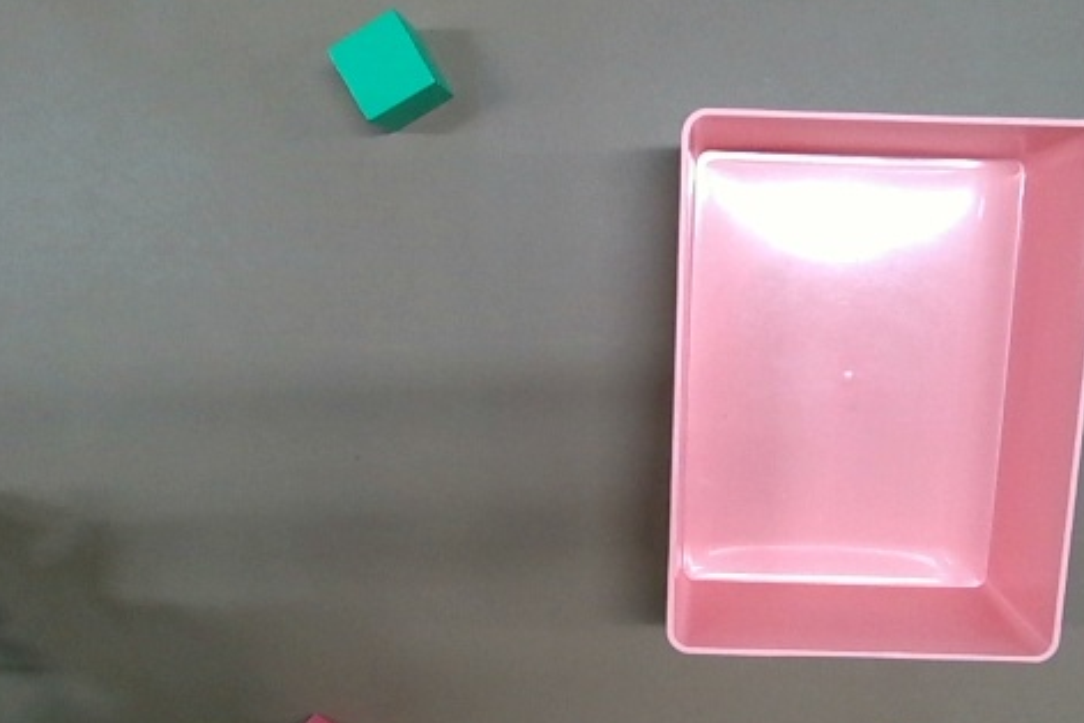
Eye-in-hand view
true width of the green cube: 5.4 cm
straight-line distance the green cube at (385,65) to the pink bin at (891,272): 34.8 cm
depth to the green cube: 53.8 cm
